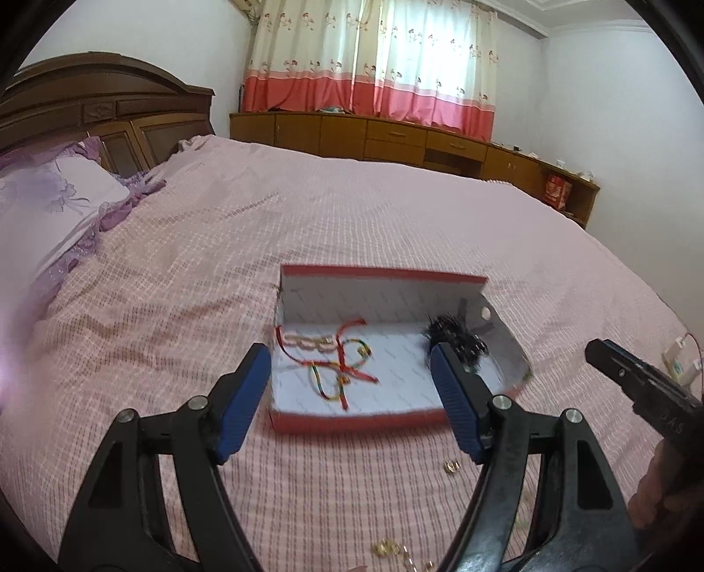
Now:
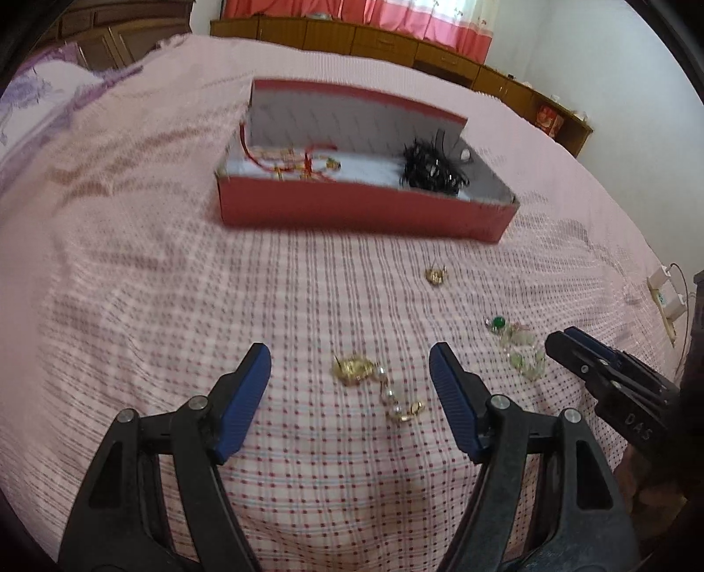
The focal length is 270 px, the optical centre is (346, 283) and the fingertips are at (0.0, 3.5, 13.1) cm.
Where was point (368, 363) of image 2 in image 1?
[396, 543]
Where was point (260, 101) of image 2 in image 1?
[290, 285]
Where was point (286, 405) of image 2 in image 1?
out of view
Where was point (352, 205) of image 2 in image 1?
[385, 426]
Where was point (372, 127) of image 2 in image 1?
[397, 299]
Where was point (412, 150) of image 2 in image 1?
[436, 324]
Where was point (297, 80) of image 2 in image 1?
[323, 265]
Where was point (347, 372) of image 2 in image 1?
[381, 551]
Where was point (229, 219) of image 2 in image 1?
[281, 435]
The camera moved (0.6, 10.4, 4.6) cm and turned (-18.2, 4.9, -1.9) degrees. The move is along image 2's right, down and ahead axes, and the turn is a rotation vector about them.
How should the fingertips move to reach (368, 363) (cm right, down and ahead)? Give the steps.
Same point in image 1: (396, 543)
Lens distortion: too large to triangulate
Estimated depth ≈ 13.9 cm
Right of the camera = (x − centre x) × depth / focal length = (368 − 346) × 13.9 / 270 = 1.1 cm
Down from the camera = (y − centre y) × depth / focal length = (363 − 283) × 13.9 / 270 = 4.1 cm
From the fingertips = (right, down, depth) − fingertips = (1.1, 4.1, 13.9) − (0.0, 3.5, 13.1) = (1.1, 0.6, 0.8) cm
Between the fingers? maybe
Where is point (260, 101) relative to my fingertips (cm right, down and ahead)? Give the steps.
Same point in image 1: (290, 285)
Lens distortion: too large to triangulate
Estimated depth ≈ 23.2 cm
Right of the camera ≈ -9.2 cm
Down from the camera ≈ -19.7 cm
From the fingertips = (right, down, depth) − fingertips = (-9.2, -19.7, 23.2) − (0.0, 3.5, 13.1) = (-9.2, -23.2, 10.1) cm
Between the fingers? no
